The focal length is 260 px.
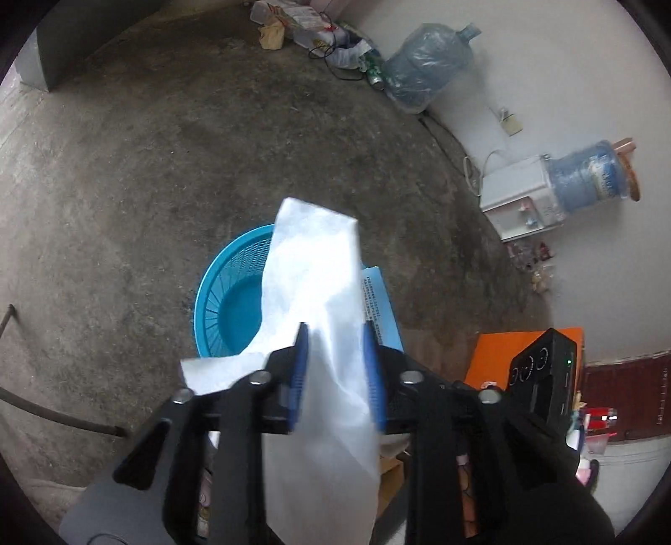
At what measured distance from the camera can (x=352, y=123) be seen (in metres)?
0.720

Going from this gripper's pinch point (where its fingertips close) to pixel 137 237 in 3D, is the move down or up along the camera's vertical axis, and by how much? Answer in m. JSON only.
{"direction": "up", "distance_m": 0.091}

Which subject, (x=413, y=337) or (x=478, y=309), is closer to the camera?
(x=413, y=337)

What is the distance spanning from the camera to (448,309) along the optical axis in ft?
2.588

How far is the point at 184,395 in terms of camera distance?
0.068m

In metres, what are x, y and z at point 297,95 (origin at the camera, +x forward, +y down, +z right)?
(0.637, -0.510, -0.120)

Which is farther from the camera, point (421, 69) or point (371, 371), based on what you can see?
point (421, 69)

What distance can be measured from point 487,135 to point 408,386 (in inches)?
52.09

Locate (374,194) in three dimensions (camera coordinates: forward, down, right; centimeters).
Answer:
(70.4, -20.4, 10.2)

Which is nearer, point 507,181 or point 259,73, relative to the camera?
point 259,73

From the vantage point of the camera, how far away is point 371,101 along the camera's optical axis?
0.800 meters

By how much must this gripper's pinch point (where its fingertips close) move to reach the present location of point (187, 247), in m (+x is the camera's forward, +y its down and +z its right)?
(0.308, -0.071, -0.291)

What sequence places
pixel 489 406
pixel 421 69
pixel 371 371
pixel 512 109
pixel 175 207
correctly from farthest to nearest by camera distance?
pixel 512 109
pixel 421 69
pixel 175 207
pixel 371 371
pixel 489 406

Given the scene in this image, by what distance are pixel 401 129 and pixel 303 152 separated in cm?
46.2

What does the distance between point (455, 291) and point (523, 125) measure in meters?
0.861

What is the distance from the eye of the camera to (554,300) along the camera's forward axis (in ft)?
4.553

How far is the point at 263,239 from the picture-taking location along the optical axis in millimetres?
307

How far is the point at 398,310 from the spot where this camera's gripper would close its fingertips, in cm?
57.2

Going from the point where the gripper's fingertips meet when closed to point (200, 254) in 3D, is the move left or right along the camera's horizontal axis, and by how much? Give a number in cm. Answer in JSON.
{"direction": "left", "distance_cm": 26.8}

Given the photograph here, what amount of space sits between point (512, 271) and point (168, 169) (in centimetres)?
149.4

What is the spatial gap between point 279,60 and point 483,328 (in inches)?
48.51

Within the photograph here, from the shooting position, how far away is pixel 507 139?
0.925 meters

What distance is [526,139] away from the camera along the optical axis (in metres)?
0.856

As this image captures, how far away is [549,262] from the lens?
123.4 centimetres

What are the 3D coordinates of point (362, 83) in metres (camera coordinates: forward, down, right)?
(0.800, -0.700, 0.095)

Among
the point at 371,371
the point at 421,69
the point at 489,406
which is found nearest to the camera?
the point at 489,406

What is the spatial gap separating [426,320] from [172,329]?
65.9 centimetres
